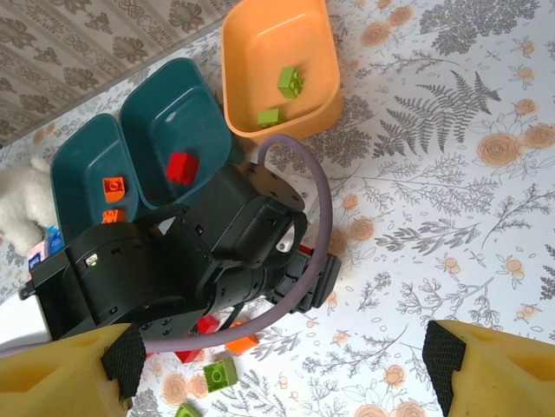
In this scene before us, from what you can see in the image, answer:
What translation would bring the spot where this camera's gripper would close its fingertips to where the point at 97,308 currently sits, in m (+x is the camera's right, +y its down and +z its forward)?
(-0.102, 0.020, 0.092)

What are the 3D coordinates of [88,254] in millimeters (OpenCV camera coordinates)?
(-115, 27, 201)

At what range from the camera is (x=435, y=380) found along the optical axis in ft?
0.29

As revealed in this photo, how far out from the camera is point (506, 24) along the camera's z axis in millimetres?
411

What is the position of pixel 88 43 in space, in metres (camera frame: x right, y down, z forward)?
(-0.372, -0.321, 0.651)

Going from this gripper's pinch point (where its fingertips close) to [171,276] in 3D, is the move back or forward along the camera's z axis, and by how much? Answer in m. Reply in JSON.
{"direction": "forward", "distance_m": 0.123}

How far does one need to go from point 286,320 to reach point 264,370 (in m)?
0.07

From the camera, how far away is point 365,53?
480mm

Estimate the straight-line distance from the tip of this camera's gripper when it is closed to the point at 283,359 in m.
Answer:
0.35

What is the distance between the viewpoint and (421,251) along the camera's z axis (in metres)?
0.38

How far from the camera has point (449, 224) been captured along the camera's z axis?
37.6cm

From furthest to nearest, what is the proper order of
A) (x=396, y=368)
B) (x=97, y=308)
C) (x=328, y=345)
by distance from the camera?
(x=328, y=345), (x=396, y=368), (x=97, y=308)

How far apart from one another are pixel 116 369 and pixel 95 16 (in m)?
0.71

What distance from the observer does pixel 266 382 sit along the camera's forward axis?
41.0 cm

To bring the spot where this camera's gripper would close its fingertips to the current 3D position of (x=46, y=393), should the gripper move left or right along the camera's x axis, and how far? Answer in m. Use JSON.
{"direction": "left", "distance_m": 0.042}

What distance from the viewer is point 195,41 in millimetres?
638

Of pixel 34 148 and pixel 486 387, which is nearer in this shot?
pixel 486 387

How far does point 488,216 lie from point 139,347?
1.243ft

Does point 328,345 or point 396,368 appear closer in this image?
point 396,368

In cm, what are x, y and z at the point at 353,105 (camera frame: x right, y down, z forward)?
(10.1, -14.1, 46.5)

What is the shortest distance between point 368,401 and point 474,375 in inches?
13.40

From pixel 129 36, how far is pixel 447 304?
2.321 feet

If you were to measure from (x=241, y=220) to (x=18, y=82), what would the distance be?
775 mm

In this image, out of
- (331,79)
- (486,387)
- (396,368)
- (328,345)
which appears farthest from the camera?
(331,79)

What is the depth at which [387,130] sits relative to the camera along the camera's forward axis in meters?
0.43

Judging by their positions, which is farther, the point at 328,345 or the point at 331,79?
the point at 331,79

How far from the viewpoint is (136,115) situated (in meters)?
0.58
